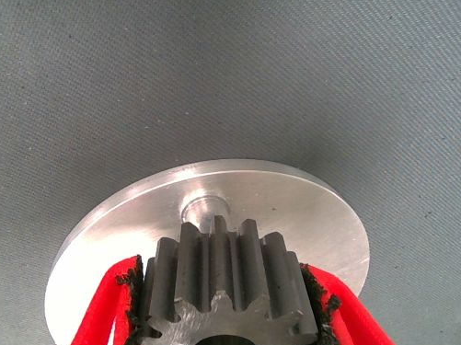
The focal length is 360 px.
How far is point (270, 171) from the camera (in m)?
0.117
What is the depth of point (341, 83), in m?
0.110
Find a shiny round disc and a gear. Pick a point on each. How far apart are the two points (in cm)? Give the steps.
Shiny round disc: pixel (290, 202), depth ≈ 12.5 cm
Gear: pixel (229, 324), depth ≈ 7.6 cm
Offset in the image plane ≈ 3.6 cm
Depth offset = 12.5 - 7.6 = 4.9 cm
Total distance = √(offset in the image plane² + depth offset²) = √(3.6² + 4.9²) = 6.1 cm
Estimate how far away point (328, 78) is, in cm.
10.8
